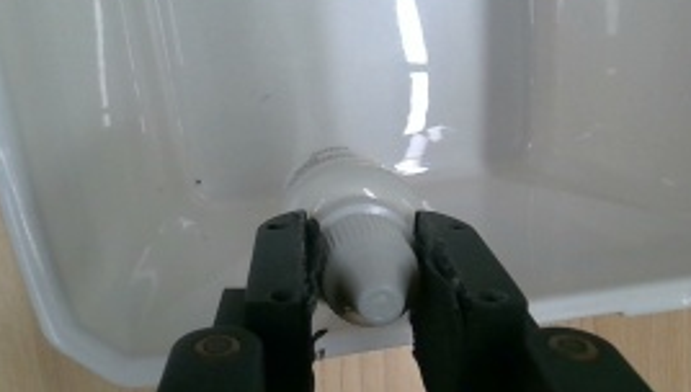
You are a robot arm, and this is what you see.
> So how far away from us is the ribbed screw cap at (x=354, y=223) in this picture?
Around 4.1 in.
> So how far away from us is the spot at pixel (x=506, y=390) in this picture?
Around 3.0 in.
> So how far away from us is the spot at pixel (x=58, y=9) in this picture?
Around 7.7 in.
